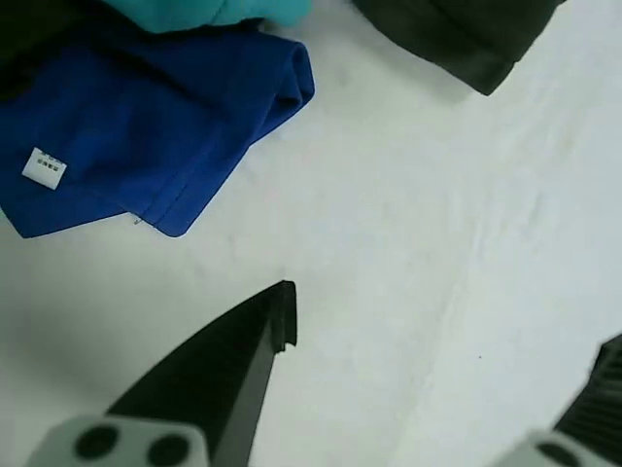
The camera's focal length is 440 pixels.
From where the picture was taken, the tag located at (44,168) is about 20 centimeters away.
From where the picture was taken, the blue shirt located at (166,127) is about 19 centimeters away.
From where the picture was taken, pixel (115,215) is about 21 centimeters away.
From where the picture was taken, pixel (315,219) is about 20 centimeters away.
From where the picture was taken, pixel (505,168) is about 19 centimeters away.
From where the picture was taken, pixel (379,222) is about 20 centimeters away.
